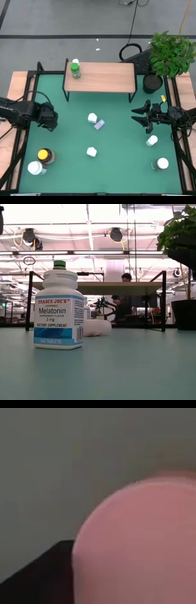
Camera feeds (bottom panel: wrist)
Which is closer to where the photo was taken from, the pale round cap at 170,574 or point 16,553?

It's the pale round cap at 170,574.

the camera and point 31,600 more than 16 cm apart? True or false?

False

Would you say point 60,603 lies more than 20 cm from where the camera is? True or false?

False

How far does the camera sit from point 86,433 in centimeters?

That's 16.3 cm.

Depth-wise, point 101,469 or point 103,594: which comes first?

Point 103,594, it seems.

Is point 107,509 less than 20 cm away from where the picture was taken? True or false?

True

